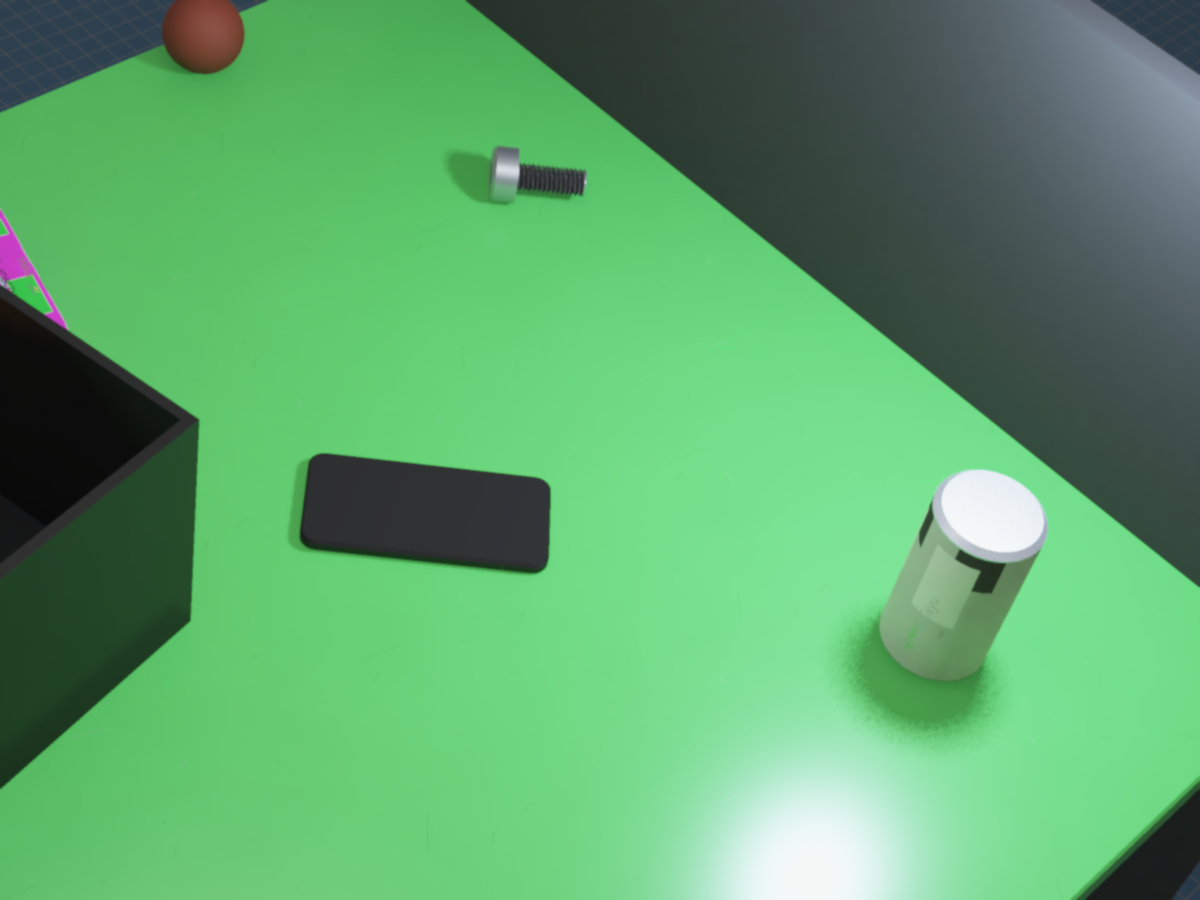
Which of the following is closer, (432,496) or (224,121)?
(432,496)

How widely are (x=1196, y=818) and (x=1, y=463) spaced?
80.9 cm

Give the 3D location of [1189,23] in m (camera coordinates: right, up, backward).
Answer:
(0.800, 0.579, -2.923)

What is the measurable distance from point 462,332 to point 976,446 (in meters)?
0.341

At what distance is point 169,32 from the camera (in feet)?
4.839

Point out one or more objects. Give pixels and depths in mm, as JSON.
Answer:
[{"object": "ball", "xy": [203, 34], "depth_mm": 1468}, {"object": "can", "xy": [962, 574], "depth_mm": 1189}]

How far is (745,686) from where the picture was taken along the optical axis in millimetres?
1239

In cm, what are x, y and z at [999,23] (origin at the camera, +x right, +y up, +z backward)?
(23.3, 24.9, -125.8)

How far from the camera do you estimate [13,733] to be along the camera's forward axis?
43.01 inches

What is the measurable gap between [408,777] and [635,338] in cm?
37.4

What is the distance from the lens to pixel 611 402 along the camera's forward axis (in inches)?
53.86

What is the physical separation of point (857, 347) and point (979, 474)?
0.246 meters

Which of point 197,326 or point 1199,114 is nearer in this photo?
point 1199,114

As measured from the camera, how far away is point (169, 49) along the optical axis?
148.2 centimetres

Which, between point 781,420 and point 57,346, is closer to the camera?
point 57,346

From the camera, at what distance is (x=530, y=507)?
1289 millimetres

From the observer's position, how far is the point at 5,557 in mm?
1208

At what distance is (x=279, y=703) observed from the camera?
3.865 ft
